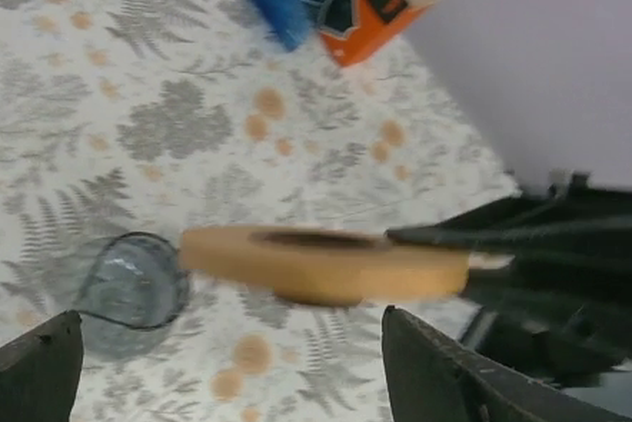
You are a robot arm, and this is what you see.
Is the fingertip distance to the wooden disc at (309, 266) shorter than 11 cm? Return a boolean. true
